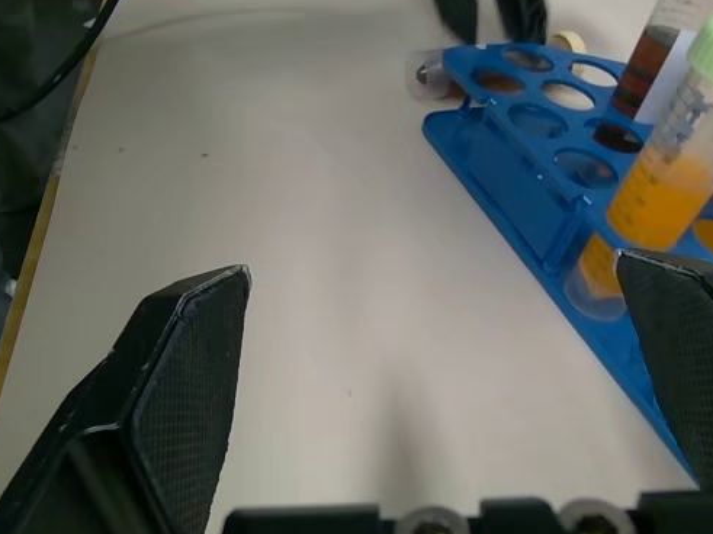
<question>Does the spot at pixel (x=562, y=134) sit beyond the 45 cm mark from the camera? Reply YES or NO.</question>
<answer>NO.</answer>
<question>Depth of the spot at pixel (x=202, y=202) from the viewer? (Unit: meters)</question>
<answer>Roughly 0.252 m.</answer>
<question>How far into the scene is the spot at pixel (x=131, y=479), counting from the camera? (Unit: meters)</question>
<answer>Roughly 0.064 m.</answer>
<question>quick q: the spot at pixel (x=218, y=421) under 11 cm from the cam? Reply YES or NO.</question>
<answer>YES.</answer>
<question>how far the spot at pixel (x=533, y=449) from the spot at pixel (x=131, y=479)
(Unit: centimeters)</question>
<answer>Roughly 16.1 cm.</answer>
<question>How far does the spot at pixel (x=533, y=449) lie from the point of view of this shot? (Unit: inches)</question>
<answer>Roughly 7.6 in.</answer>
